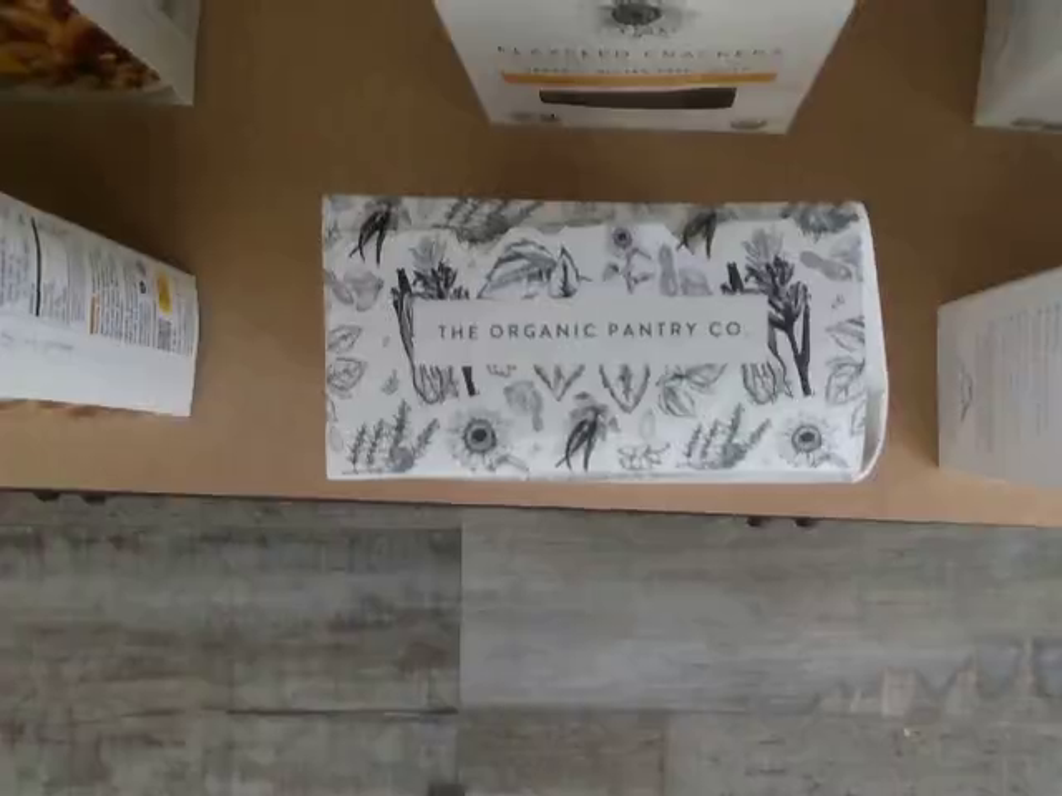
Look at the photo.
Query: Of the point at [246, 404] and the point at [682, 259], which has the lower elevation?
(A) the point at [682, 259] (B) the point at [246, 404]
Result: B
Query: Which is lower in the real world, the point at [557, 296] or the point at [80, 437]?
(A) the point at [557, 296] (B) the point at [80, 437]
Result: B
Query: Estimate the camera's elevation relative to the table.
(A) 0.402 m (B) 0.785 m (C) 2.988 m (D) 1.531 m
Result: A
